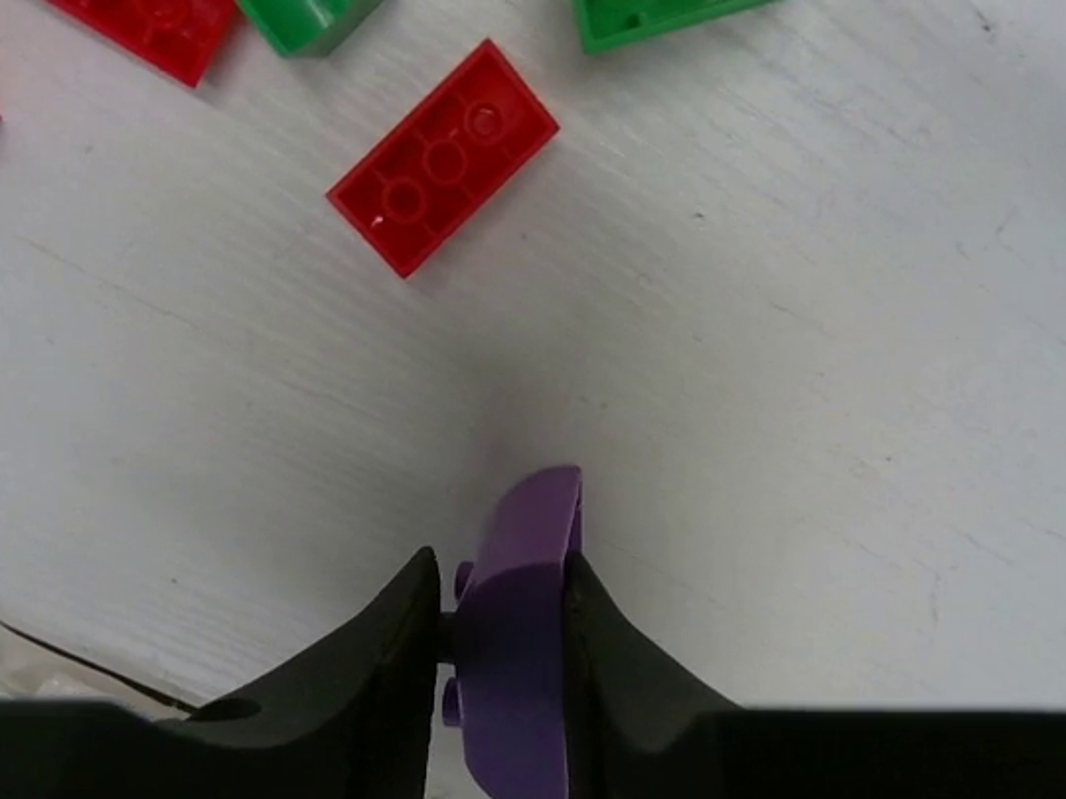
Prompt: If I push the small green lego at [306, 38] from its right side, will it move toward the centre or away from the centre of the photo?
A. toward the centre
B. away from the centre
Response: B.

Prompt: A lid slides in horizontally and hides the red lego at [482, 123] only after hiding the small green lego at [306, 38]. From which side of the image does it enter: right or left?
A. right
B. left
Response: B.

